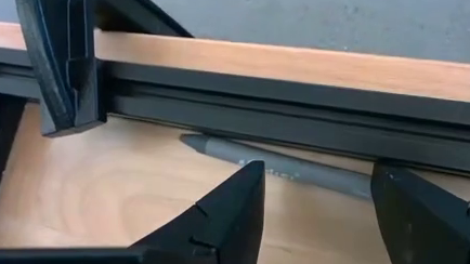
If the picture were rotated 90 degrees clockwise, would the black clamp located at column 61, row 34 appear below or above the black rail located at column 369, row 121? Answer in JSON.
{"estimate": "above"}

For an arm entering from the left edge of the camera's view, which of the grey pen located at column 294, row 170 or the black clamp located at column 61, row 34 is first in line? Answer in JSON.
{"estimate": "the black clamp"}

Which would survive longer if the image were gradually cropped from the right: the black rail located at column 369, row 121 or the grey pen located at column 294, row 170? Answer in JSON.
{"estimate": "the grey pen"}

